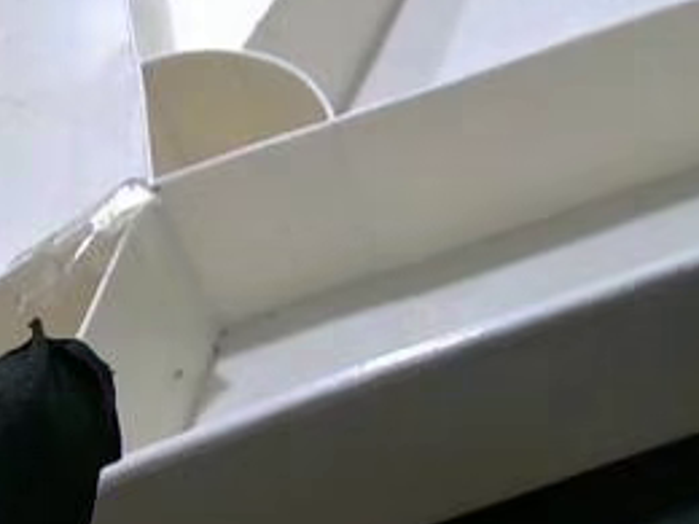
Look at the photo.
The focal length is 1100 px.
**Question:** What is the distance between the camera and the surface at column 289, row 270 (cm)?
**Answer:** approximately 19.3 cm

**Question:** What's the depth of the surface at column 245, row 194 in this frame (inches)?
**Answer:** approximately 7.2 in

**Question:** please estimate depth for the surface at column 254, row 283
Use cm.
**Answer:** approximately 19.3 cm

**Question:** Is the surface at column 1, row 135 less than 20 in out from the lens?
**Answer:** yep

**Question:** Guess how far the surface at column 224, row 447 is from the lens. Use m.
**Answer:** approximately 0.140 m

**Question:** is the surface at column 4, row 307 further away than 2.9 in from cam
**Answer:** yep

